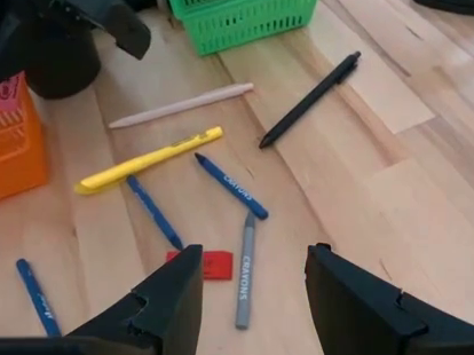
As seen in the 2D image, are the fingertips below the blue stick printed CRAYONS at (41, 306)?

No.

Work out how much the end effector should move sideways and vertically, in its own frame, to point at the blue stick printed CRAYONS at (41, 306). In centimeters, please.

Shift 14.7 centimeters left and 11.9 centimeters down.

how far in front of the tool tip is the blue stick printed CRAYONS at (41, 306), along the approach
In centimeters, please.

Something like 13.4 centimeters.

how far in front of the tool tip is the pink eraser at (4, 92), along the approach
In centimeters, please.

Something like 21.9 centimeters.

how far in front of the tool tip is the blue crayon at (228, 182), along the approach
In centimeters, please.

Something like 19.5 centimeters.

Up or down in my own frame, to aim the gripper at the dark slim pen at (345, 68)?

Go up.

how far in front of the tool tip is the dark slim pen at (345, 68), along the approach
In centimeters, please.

Something like 27.7 centimeters.

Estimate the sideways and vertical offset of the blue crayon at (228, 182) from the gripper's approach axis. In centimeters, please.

It's 0.7 centimeters left and 4.2 centimeters down in the gripper's frame.

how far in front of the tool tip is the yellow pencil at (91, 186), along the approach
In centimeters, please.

Something like 20.7 centimeters.

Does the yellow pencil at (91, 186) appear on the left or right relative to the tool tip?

Confirmed: left.

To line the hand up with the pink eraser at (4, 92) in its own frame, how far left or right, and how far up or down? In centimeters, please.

The sideways and vertical offset from the gripper's axis to the pink eraser at (4, 92) is 19.2 centimeters left and 2.8 centimeters up.

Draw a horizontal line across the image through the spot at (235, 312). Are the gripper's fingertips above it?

Yes.

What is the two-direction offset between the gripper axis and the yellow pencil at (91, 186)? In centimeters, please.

You'd move 12.5 centimeters left and 4.9 centimeters down.

